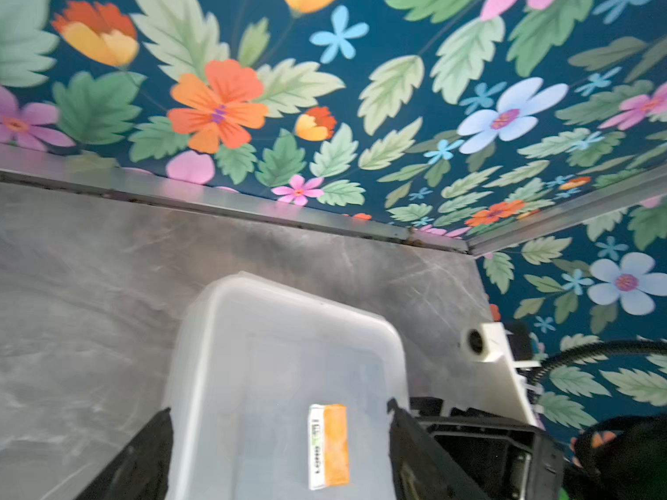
* **the point at <317, 286>-the point at <501, 457> closer to camera:** point at <501, 457>
* **the point at <147, 285>-the point at <598, 224> closer to camera:** point at <147, 285>
* **the point at <500, 260>-the point at <53, 233> closer to camera:** point at <53, 233>
* **real distance the point at <123, 440> to the point at <53, 233> (centimetres):** 13.6
* **straight-line distance the point at <147, 285> to the point at <500, 260> (centimetres):** 64.5
